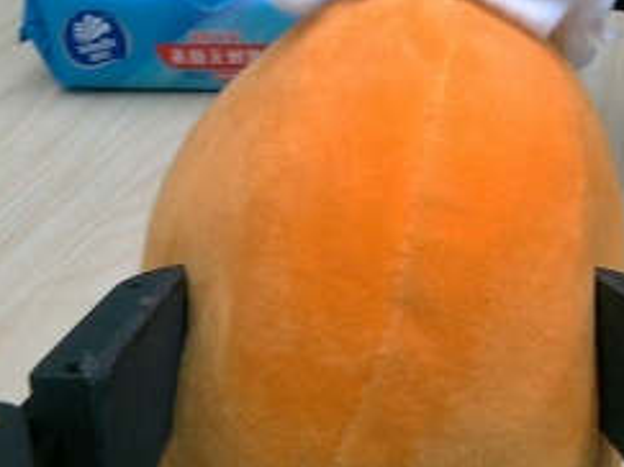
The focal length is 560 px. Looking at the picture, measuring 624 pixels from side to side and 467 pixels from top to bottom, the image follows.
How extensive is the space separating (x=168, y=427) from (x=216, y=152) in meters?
0.043

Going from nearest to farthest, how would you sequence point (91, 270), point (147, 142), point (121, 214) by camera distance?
point (91, 270) < point (121, 214) < point (147, 142)

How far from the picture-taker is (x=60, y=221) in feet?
0.786

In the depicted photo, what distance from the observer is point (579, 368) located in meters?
0.078

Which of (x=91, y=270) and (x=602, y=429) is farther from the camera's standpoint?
(x=91, y=270)

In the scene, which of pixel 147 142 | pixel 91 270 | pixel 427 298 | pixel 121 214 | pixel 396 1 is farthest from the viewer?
pixel 147 142

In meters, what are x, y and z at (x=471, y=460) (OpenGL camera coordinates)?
(0.021, -0.029, -0.070)

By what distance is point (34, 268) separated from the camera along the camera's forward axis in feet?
0.721

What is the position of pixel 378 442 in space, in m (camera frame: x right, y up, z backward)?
(0.009, -0.027, -0.070)

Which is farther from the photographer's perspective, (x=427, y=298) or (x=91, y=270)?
(x=91, y=270)

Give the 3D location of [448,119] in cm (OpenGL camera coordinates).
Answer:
(2.0, 1.7, -8.2)

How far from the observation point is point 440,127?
8.1cm

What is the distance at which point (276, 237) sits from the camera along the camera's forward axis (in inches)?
3.08

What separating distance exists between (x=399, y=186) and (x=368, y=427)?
3.3cm

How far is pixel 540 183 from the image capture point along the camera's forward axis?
8.1 centimetres

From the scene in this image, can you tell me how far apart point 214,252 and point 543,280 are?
4.8 cm

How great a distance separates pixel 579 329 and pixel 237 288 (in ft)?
0.163

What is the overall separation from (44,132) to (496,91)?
0.263 metres

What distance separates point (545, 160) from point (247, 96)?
0.159 ft

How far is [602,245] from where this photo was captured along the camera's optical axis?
92 mm

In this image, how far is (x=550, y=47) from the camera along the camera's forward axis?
100 mm

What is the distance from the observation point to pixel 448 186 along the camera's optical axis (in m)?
0.077
